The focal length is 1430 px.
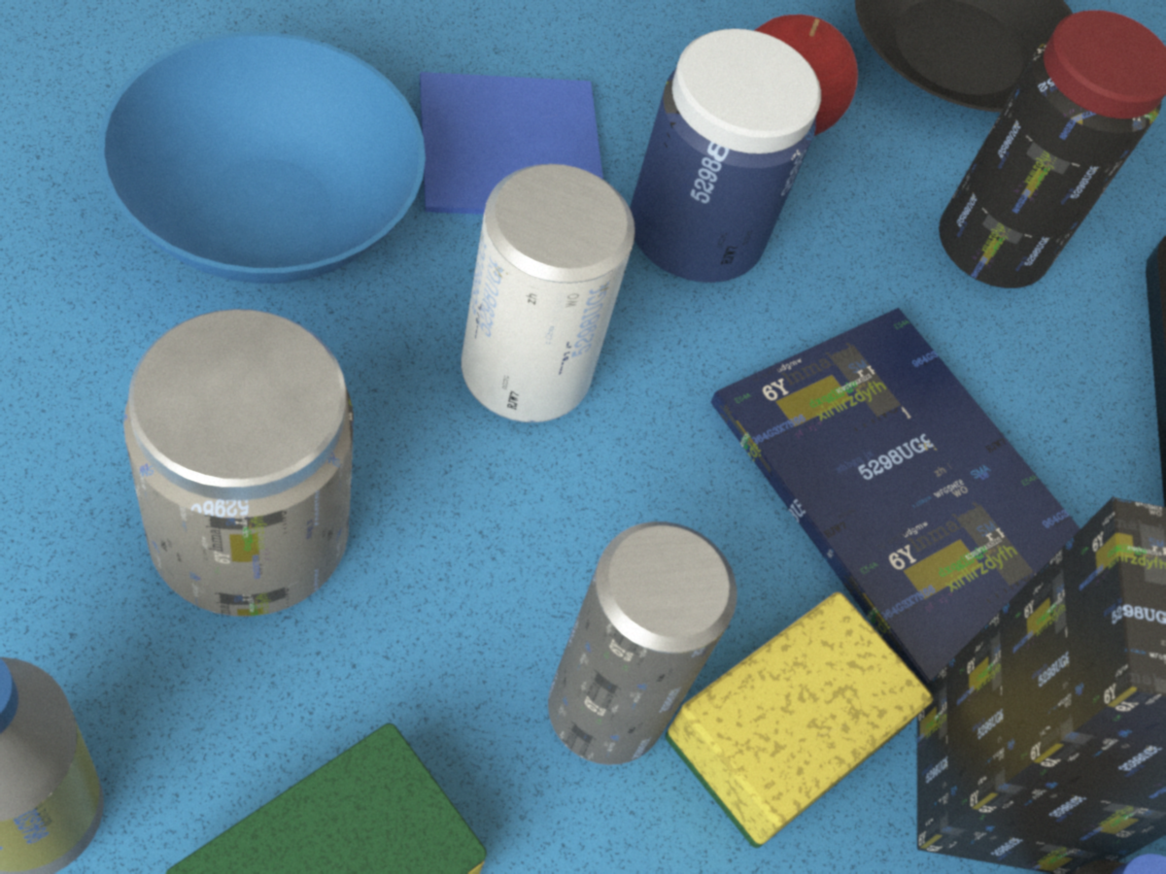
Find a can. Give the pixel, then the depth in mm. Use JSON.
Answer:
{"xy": [544, 289], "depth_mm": 611}

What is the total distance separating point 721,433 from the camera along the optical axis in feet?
2.367

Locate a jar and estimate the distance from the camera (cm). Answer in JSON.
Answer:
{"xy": [241, 459], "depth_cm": 53.7}

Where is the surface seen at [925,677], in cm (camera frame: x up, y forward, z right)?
(-11.1, 65.8, 15.8)

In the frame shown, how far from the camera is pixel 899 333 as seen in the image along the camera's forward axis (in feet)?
2.495

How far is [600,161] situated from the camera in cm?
79.7

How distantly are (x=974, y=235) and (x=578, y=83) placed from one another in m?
0.241

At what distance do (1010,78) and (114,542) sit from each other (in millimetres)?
602

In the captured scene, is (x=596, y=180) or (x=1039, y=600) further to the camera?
(x=596, y=180)

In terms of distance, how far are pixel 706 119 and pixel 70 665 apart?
37.6 centimetres

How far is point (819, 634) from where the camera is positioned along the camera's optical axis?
2.064 feet

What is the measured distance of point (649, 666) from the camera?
0.524 meters

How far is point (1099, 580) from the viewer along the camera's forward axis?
49.8 centimetres

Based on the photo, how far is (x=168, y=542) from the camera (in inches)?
22.92

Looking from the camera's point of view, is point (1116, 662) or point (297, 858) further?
point (297, 858)

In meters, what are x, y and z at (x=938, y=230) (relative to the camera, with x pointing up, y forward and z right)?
(0.118, 0.818, 0.203)

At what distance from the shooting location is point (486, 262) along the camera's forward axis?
2.053 feet

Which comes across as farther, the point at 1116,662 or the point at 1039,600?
the point at 1039,600

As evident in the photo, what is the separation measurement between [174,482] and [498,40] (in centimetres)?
40.5
